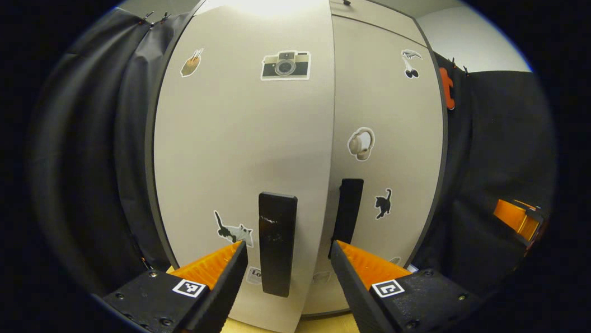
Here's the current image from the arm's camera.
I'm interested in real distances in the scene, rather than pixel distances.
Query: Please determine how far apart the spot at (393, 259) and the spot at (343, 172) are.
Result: 25.4 cm
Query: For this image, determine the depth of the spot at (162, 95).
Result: 18.2 cm
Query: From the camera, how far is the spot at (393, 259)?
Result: 28.4 cm
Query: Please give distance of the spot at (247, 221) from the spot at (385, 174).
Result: 20.8 cm
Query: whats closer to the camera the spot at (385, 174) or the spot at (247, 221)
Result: the spot at (247, 221)
